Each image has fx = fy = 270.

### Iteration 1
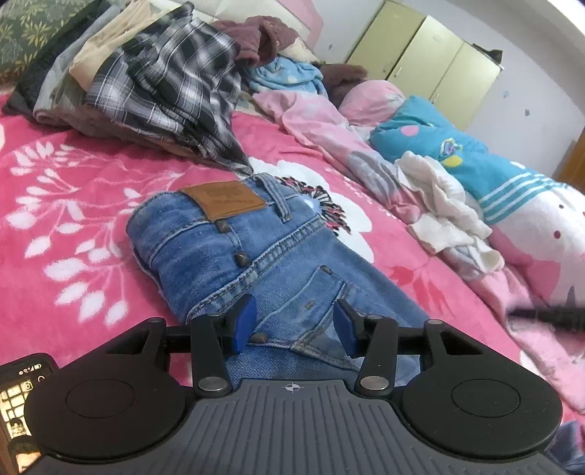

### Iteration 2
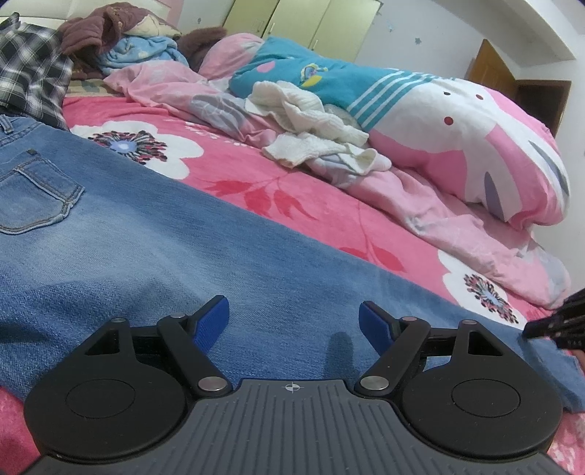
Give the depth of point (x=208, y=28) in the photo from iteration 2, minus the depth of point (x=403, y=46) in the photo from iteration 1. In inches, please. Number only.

-26.4

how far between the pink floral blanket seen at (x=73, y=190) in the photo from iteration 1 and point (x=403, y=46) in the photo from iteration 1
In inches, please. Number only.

84.5

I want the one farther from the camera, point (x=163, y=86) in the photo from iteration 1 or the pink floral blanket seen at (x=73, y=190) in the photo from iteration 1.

point (x=163, y=86) in the photo from iteration 1

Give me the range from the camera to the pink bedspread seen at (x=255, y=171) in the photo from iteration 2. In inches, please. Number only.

16.2

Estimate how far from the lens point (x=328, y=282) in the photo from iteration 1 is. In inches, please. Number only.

7.8

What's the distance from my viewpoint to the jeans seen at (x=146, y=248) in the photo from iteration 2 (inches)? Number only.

5.8

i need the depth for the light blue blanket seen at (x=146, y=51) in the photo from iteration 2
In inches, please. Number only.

24.4

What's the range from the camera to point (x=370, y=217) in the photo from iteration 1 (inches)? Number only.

18.4

